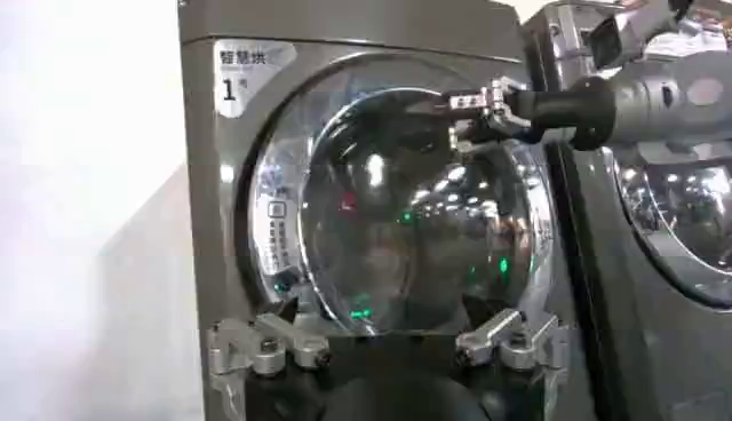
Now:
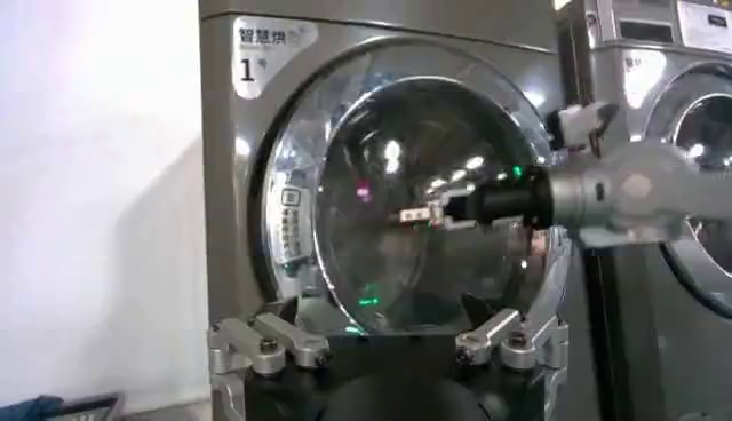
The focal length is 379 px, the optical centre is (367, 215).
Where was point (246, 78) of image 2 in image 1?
[228, 97]
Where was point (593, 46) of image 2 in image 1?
[558, 55]
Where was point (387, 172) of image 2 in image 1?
[371, 184]
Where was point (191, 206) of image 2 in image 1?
[177, 232]
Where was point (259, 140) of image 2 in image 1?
[242, 156]
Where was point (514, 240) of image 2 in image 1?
[496, 246]
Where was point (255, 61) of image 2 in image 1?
[236, 81]
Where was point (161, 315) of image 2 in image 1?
[150, 345]
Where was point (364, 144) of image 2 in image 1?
[346, 157]
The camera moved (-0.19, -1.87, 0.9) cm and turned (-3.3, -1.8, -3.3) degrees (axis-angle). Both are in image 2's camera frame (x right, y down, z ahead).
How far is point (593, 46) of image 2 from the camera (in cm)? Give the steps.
In image 1: (558, 55)
Lens distortion: small
Corrected for the turn = (558, 55) rotated by (3.3, 1.8, 3.3) degrees = (588, 38)
Parallax in y = 38 − 46 = -8 px, too small to triangulate
Depth by eye ≈ 76.0 cm
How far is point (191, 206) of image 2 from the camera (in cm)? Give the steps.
In image 1: (177, 232)
Lens distortion: small
Corrected for the turn = (177, 232) rotated by (3.3, 1.8, 3.3) degrees = (192, 200)
Parallax in y = 200 − 206 = -6 px, too small to triangulate
Depth by eye ≈ 112.4 cm
